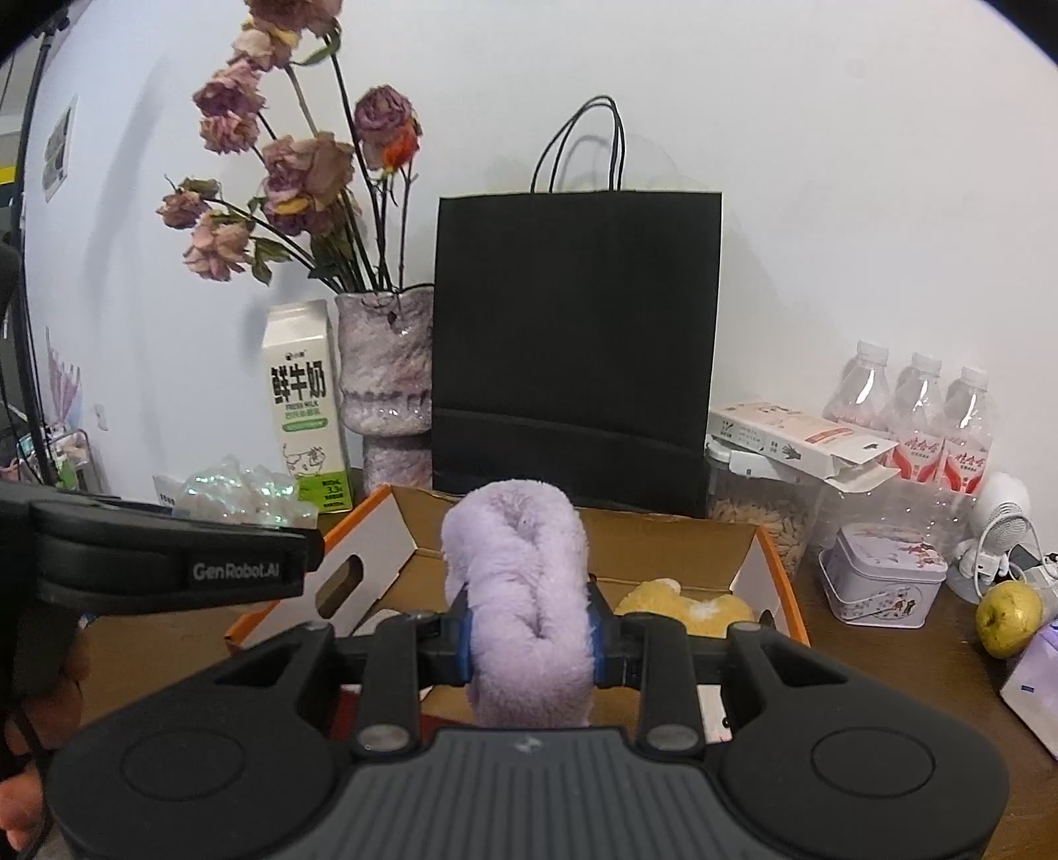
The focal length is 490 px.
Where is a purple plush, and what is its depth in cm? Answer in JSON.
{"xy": [512, 542], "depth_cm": 13.1}
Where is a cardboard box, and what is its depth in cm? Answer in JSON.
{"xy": [391, 538], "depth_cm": 41.7}
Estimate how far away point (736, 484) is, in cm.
39.0
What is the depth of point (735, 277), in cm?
41.3
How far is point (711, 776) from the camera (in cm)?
4.8
